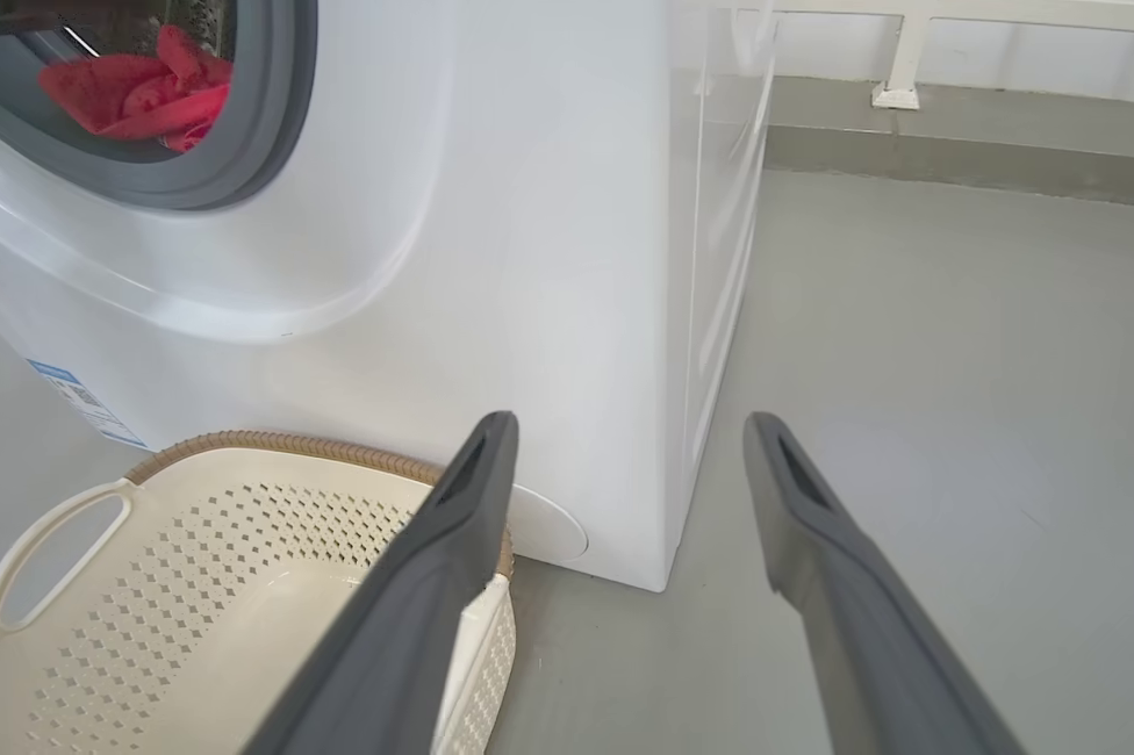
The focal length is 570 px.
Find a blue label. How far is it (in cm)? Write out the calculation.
Pixel: (59, 372)
Edge pixels: (45, 363), (131, 445)
Apparent span = sqrt((131 - 45)^2 + (445 - 363)^2) = 119 px
True span: about 10.9 cm
Depth = focal length * true span / apparent span = 570 * 10.9 / 119 = 52.2 cm
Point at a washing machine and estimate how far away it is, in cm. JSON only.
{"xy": [519, 210], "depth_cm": 22.4}
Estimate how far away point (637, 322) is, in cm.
24.5
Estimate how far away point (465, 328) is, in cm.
28.4
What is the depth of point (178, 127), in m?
0.320
